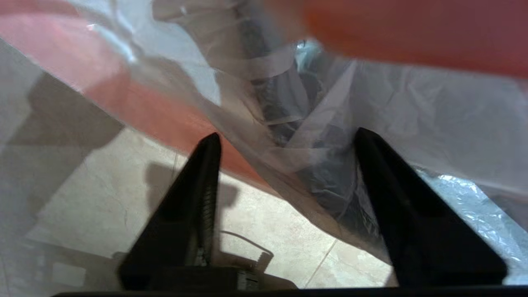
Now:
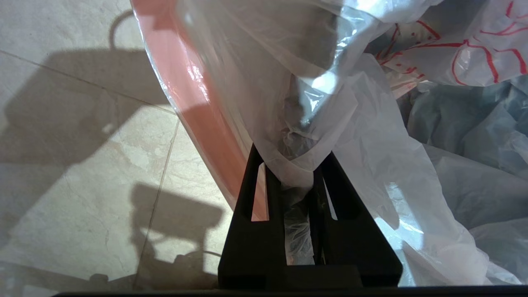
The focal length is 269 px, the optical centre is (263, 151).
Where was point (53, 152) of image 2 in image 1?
[68, 133]
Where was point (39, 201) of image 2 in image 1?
[59, 183]
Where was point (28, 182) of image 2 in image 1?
[48, 163]
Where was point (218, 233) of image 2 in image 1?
[234, 213]
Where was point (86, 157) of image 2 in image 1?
[100, 138]
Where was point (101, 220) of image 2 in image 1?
[119, 201]
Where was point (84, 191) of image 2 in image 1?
[101, 172]
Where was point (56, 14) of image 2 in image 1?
out of view
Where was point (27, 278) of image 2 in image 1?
[56, 255]
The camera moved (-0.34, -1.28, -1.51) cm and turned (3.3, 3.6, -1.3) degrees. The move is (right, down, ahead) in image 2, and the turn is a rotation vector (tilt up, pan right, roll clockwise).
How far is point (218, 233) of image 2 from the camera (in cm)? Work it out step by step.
Match in image 1: (234, 213)
Lens distortion: small
With the camera's turn undone = (234, 213) rotated by (-3.3, -3.6, 1.3) degrees = (215, 229)
Shift in y = 229 − 233 = -4 px, too small to triangulate
Depth ≈ 47.5 cm
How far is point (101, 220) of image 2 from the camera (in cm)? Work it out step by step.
Match in image 1: (119, 201)
Lens distortion: small
With the camera's turn undone = (119, 201) rotated by (-3.3, -3.6, 1.3) degrees = (93, 216)
Shift in x = 93 − 101 = -8 px, too small to triangulate
Depth ≈ 46.3 cm
